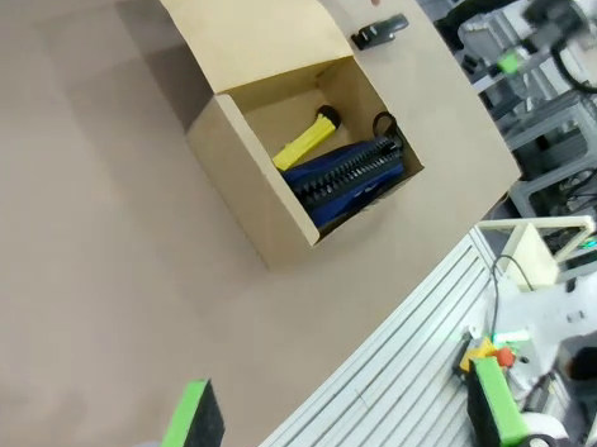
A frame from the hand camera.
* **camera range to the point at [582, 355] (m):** 2.21
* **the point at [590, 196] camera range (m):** 2.25
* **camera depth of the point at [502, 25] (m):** 3.58
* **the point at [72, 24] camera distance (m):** 0.47
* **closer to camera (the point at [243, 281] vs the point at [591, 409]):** point at [243, 281]
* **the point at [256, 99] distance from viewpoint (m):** 0.55
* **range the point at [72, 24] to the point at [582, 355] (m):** 2.74
